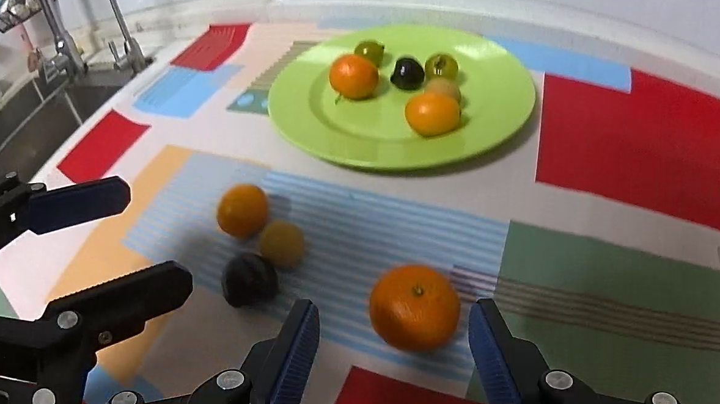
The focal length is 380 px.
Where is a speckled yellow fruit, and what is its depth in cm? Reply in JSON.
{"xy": [281, 243], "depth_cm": 19.2}
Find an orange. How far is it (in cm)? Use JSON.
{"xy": [413, 306], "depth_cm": 15.3}
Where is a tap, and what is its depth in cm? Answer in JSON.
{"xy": [131, 58], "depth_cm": 42.9}
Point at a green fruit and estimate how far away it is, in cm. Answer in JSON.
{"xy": [444, 66], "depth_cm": 29.0}
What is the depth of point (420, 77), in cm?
29.6
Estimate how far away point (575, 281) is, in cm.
18.7
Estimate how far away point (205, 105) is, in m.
0.331
